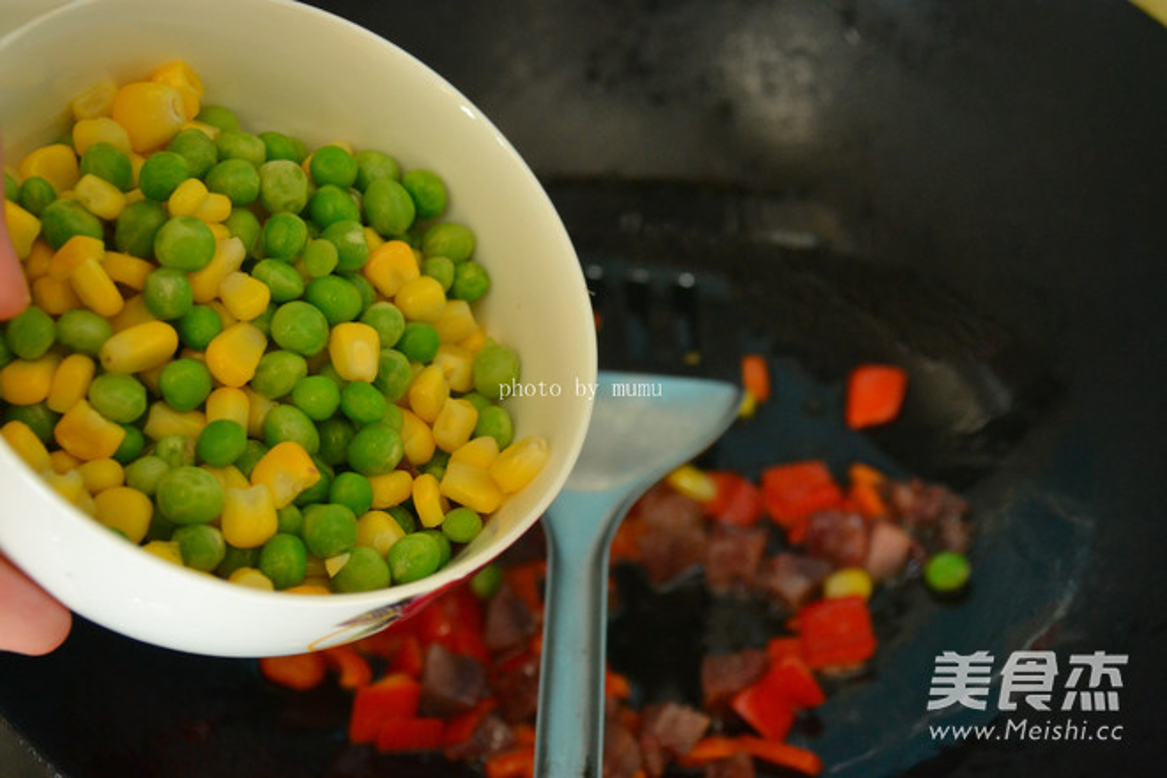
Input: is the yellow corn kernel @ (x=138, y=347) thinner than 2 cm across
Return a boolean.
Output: true
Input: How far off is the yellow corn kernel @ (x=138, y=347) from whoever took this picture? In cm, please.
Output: approximately 22.2 cm
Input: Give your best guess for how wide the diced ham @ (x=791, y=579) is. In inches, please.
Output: approximately 0.4 in
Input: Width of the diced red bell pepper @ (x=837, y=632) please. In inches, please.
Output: approximately 0.5 in
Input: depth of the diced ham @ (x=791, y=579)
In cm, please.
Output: approximately 29.4 cm
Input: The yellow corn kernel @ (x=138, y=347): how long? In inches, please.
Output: approximately 0.4 in
